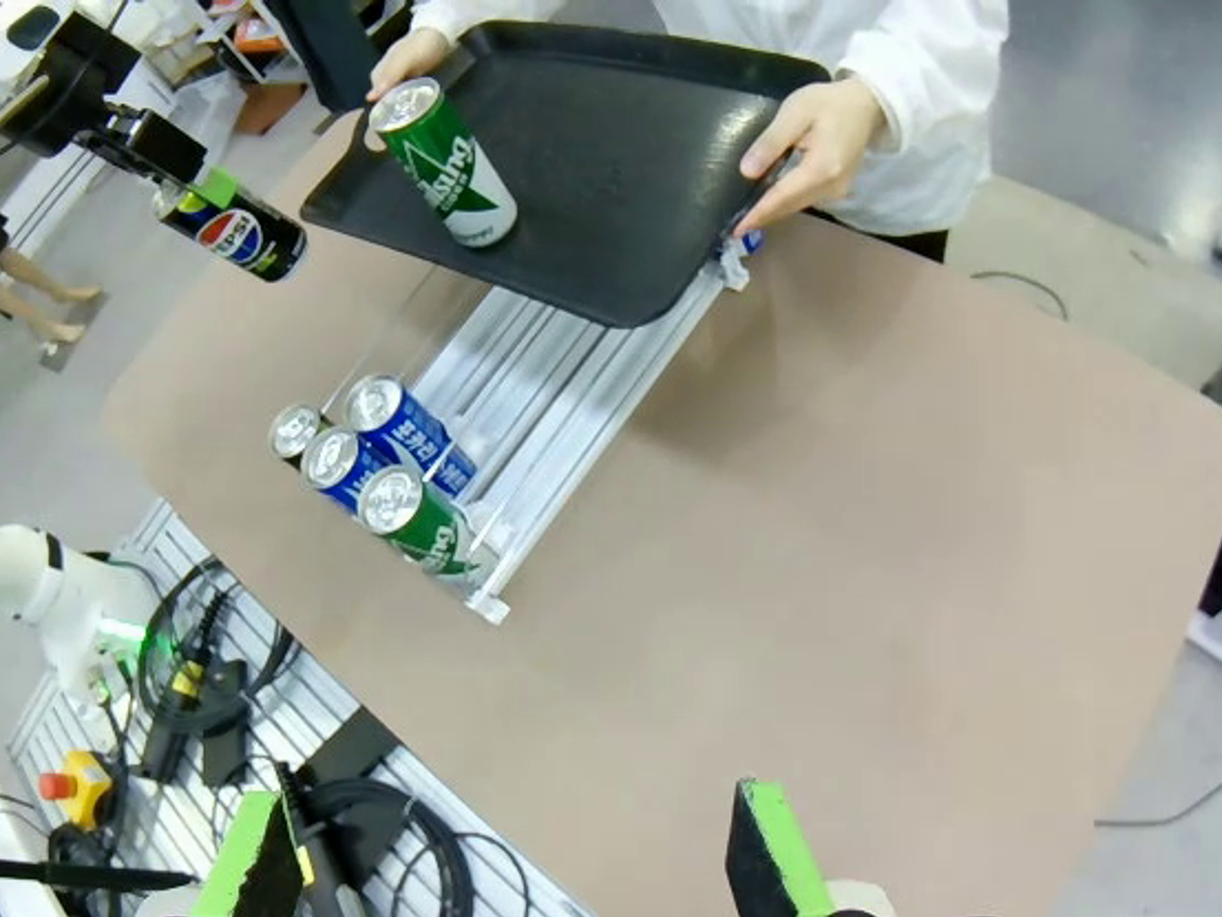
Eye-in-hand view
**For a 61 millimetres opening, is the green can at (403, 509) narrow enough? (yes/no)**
Yes

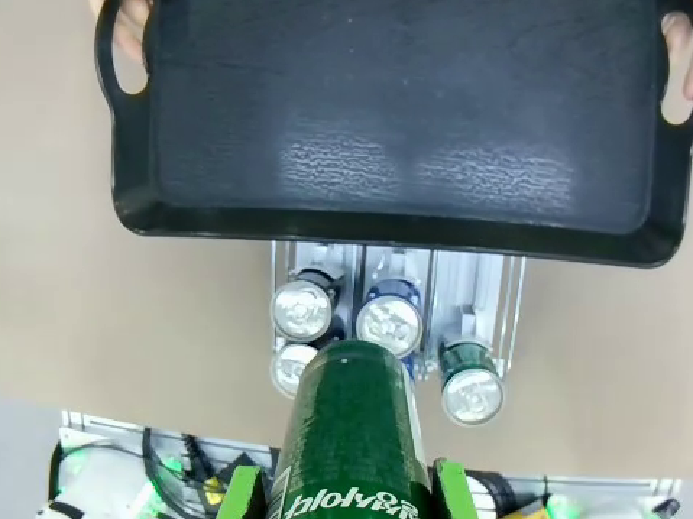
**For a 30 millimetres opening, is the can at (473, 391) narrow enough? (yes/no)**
No

